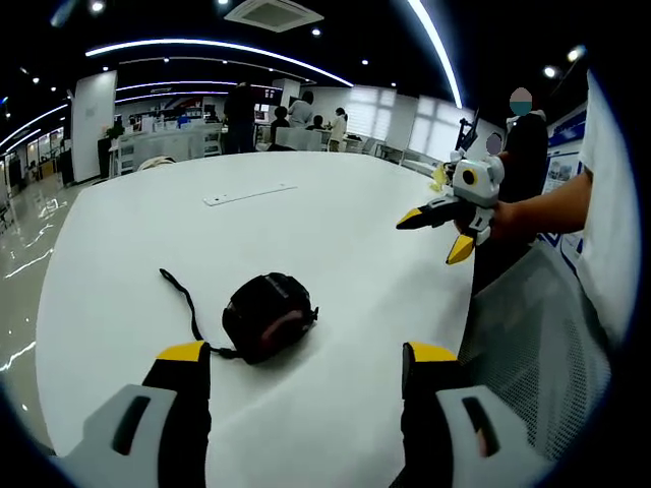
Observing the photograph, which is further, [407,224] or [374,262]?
[374,262]

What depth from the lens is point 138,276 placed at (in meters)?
0.244

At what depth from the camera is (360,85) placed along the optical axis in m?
5.045

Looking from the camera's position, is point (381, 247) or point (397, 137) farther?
point (397, 137)

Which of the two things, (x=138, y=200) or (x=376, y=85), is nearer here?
(x=138, y=200)

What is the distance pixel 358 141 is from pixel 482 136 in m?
3.229

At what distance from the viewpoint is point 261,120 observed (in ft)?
10.134

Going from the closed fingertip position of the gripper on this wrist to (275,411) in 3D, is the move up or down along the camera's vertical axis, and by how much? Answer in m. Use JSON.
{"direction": "down", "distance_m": 0.092}

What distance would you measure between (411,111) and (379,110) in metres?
0.926

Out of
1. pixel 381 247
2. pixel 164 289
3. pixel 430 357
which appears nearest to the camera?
pixel 430 357

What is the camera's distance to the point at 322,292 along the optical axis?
300mm

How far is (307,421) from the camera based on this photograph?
150 mm

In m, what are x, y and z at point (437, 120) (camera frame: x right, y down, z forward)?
(3.095, -3.256, 4.086)

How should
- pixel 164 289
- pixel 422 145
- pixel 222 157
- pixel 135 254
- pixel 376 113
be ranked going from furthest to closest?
1. pixel 376 113
2. pixel 422 145
3. pixel 222 157
4. pixel 135 254
5. pixel 164 289

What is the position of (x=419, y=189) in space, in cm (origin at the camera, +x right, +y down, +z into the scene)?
(57.1, -32.6, 105.7)

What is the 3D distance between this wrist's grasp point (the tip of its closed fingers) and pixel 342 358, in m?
0.122

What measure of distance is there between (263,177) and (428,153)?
206.07 inches

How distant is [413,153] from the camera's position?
15.321ft

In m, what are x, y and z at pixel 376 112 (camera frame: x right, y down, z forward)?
(1.714, -3.844, 5.003)

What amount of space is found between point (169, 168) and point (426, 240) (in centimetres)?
98.8

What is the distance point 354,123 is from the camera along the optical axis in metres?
5.493

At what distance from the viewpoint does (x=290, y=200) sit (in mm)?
563

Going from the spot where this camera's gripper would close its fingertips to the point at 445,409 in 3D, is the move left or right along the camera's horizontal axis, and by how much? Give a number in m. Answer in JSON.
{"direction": "right", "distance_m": 0.040}

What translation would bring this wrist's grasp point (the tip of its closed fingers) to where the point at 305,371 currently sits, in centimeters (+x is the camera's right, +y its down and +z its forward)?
(-1.4, 6.9, 8.1)

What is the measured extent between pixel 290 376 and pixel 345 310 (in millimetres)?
120

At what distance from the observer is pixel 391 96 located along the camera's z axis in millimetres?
4622

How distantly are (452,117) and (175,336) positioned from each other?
613.5 cm
